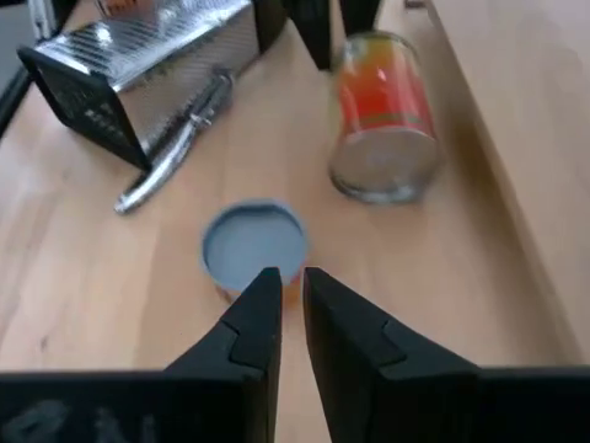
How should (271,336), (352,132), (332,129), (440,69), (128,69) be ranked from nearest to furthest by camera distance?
(271,336)
(352,132)
(332,129)
(128,69)
(440,69)

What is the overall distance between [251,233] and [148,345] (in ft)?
0.302

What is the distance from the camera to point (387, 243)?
0.861ft

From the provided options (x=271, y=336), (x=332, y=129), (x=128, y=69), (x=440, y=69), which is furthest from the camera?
(x=440, y=69)

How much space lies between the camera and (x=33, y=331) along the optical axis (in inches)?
9.68

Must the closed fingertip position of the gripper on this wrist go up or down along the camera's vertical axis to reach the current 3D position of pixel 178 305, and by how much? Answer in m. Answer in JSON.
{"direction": "down", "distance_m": 0.034}

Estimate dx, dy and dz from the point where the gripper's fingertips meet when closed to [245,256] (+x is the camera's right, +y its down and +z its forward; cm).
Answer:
(-3.0, 0.2, 12.6)

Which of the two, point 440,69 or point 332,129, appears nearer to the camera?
point 332,129

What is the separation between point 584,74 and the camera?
265 mm

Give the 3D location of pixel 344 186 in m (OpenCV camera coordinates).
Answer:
(0.033, -0.024, 0.278)

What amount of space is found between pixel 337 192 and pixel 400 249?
0.060 meters

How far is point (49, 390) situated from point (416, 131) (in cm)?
23.1

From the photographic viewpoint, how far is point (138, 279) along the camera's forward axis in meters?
0.262

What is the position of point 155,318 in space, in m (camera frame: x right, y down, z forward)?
(-0.088, 0.061, 0.245)

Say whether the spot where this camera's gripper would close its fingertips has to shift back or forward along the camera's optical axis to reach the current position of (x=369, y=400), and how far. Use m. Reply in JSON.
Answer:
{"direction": "back", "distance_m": 0.044}

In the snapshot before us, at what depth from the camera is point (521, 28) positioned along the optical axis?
0.980 feet

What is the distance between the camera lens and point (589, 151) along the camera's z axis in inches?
9.04

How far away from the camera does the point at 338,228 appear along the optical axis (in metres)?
0.272

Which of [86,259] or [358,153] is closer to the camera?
[358,153]

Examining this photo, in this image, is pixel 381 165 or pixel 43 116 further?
pixel 43 116

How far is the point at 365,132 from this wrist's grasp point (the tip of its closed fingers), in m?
0.149

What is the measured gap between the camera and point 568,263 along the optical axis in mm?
194

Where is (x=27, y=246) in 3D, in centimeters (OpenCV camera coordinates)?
(-20.3, 1.9, 28.6)

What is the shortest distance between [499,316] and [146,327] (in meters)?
0.204

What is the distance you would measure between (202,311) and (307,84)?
0.742ft

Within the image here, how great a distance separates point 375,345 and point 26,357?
0.257 metres

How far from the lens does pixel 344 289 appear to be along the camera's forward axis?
0.295ft
